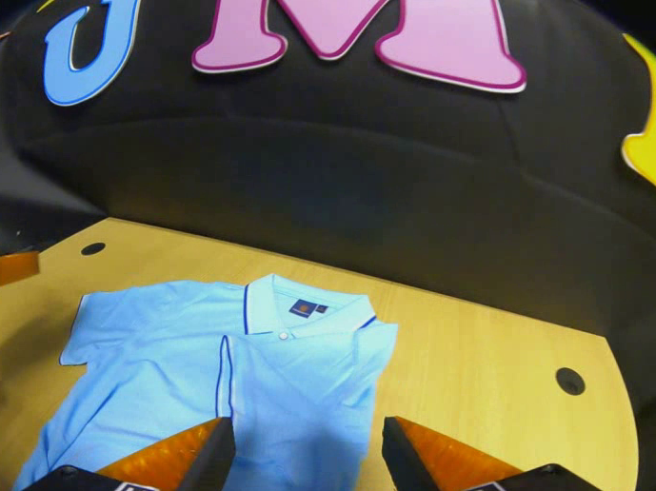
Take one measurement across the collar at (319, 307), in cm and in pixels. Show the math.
Real size ≈ 16.9 cm
Edge pixels: (244, 303), (373, 310)
Apparent size = √((373 - 244)² + (310 - 303)²) = 129 px
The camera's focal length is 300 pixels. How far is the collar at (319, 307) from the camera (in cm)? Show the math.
Distance from the camera = focal length · real size / apparent size = 300 · 16.9 / 129 = 39.3 cm
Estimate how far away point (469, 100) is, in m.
0.209
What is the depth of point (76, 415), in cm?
20.1
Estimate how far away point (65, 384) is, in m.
0.235
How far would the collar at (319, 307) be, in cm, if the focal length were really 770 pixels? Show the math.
Distance from the camera = focal length · real size / apparent size = 770 · 16.9 / 129 = 100.9 cm
